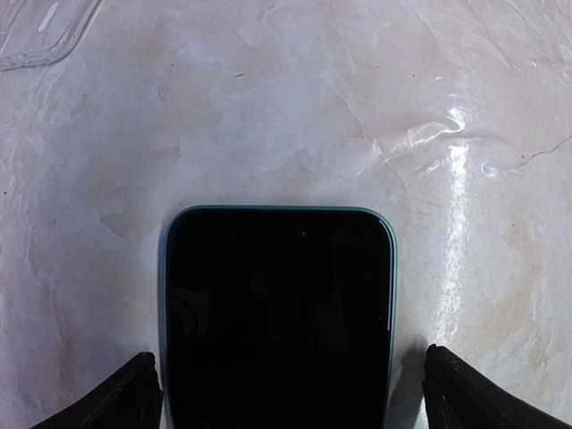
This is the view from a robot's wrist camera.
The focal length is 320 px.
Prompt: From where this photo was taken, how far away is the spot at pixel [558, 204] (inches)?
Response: Approximately 4.0 in.

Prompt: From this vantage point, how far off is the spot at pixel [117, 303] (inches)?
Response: Approximately 3.9 in.

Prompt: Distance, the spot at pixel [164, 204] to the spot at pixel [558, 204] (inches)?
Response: Around 6.3 in.

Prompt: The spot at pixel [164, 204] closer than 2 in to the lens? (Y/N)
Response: N

